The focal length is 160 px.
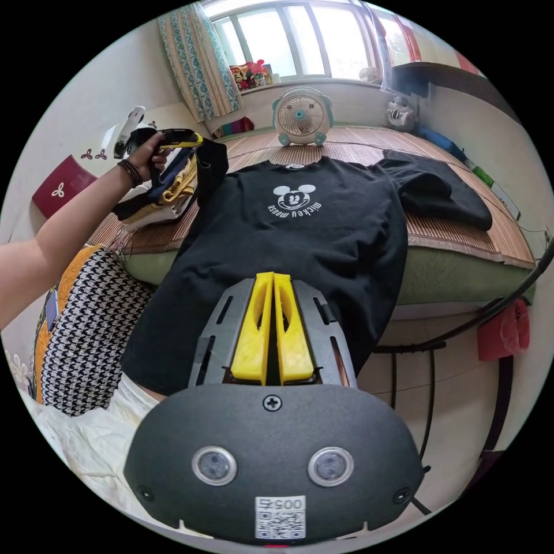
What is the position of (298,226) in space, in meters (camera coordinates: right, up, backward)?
(0.048, 0.128, -0.366)

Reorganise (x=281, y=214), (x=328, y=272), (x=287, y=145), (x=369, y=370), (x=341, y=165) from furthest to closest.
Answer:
(x=287, y=145), (x=369, y=370), (x=341, y=165), (x=281, y=214), (x=328, y=272)

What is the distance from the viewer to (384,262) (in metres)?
0.27

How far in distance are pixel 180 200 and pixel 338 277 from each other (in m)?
0.55

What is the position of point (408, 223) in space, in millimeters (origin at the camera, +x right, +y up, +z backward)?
(310, 137, -298)

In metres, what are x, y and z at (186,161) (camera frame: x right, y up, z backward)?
(-0.347, 0.453, -0.454)

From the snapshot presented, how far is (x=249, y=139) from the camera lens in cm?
104.5

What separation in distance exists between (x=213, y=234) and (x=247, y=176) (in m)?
0.30

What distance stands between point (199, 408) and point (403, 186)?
502 mm

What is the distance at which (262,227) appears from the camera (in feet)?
1.28

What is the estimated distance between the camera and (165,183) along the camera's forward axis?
0.38m

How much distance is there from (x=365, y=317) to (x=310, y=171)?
1.704 ft

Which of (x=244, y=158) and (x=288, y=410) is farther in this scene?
(x=244, y=158)

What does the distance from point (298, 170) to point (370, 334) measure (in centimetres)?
56.3

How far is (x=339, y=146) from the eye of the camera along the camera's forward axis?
2.051 ft

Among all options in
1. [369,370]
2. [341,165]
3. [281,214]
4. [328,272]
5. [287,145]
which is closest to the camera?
[328,272]

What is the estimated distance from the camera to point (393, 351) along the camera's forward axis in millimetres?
614

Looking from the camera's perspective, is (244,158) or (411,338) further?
(244,158)

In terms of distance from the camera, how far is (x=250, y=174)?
539mm

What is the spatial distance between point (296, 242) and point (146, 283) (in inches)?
24.90

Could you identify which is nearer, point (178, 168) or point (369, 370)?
point (178, 168)

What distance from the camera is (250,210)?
43.5cm

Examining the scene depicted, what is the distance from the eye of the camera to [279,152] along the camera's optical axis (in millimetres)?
680
